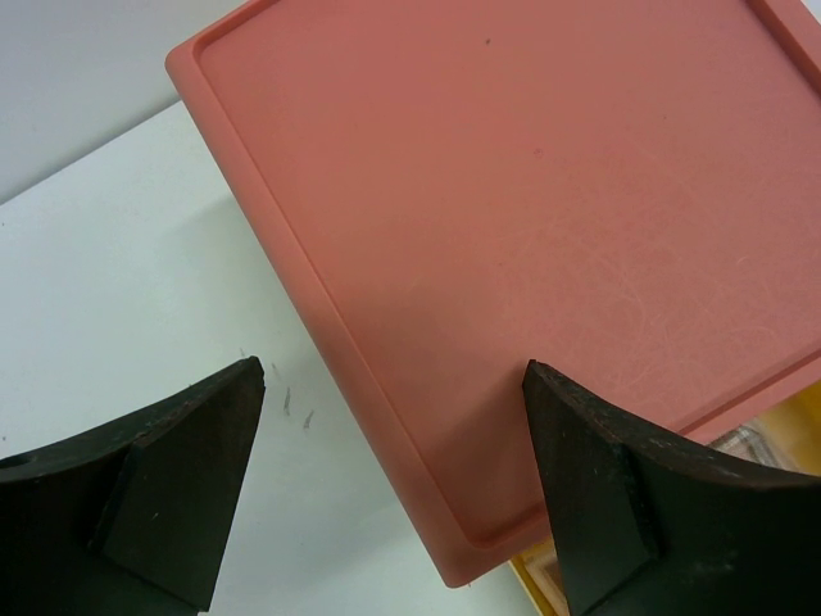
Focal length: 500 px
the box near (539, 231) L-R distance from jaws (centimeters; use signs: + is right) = 4.5
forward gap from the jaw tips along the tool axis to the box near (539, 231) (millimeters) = 36
